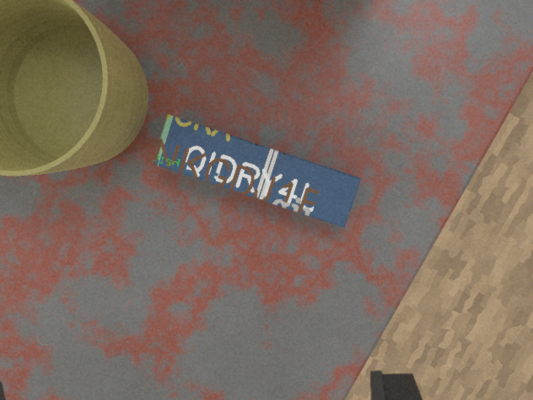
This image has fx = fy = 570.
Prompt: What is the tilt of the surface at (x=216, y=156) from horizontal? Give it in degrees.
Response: 0°

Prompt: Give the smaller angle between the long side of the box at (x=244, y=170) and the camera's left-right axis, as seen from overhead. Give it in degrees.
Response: 18°

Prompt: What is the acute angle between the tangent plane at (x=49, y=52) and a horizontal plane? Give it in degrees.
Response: 0°

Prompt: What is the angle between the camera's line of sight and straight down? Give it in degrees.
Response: 7°

